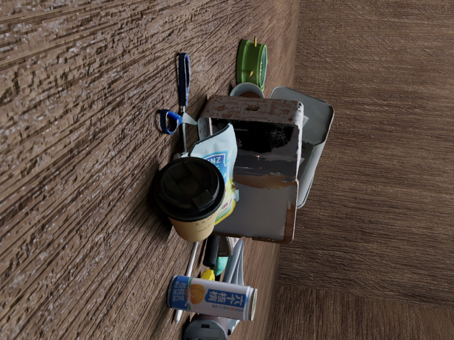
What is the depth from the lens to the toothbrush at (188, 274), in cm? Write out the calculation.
Edge pixels: (196, 242), (176, 323)
Real size across the line of sight ≈ 14.8 cm
Size in the image = √((196 - 176)² + (323 - 242)²) = 83 px
Focal length ≈ 430 px
Distance from the camera = focal length × real size / size in the image = 430 × 14.8 / 83 = 76.7 cm
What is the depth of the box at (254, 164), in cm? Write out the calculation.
Edge pixels: (252, 98), (252, 239)
Real size across the line of sight ≈ 25.9 cm
Size in the image = 239 - 98 = 141 px
Distance from the camera = focal length × real size / size in the image = 430 × 25.9 / 141 = 79.0 cm
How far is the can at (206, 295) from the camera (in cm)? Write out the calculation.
Edge pixels: (167, 291), (256, 306)
Real size across the line of sight ≈ 14.1 cm
Size in the image = √((256 - 167)² + (306 - 291)²) = 90 px
Distance from the camera = focal length × real size / size in the image = 430 × 14.1 / 90 = 67.4 cm
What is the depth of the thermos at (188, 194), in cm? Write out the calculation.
Edge pixels: (190, 156), (190, 242)
Real size across the line of sight ≈ 11.9 cm
Size in the image = 242 - 156 = 86 px
Distance from the camera = focal length × real size / size in the image = 430 × 11.9 / 86 = 59.5 cm
